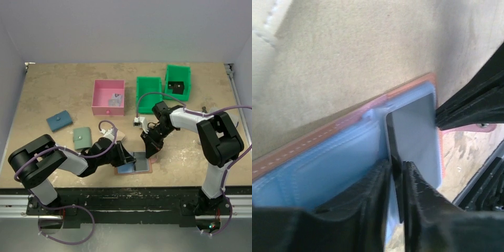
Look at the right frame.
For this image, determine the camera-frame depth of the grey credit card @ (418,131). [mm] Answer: 165mm
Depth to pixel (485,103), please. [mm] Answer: 139mm
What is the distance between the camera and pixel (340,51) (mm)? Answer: 117mm
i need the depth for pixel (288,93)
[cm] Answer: 10.3cm
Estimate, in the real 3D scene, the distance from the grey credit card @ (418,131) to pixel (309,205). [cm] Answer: 8.8cm
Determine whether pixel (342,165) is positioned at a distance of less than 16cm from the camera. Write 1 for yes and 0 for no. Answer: 1
